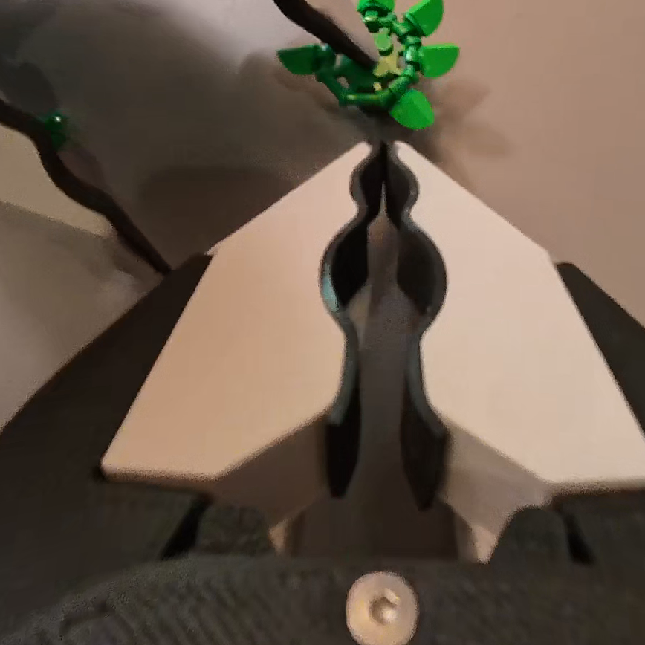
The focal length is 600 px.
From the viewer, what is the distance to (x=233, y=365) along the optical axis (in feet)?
0.27

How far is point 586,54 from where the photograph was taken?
0.15 metres

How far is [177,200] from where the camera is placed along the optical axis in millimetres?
183

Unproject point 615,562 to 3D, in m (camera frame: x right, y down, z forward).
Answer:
(0.028, 0.022, 0.060)

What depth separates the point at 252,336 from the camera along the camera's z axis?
8.4cm

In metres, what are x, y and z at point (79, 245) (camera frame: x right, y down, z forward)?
(-0.073, -0.026, 0.189)

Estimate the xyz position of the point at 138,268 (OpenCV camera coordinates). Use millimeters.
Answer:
(-54, -18, 183)

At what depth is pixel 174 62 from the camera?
19.0 centimetres

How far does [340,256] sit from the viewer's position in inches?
3.95

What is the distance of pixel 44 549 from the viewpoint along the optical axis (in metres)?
0.07

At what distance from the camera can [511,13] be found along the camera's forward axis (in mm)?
163

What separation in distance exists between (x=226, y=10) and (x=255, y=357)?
0.507ft

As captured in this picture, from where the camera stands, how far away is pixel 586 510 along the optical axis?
64 millimetres
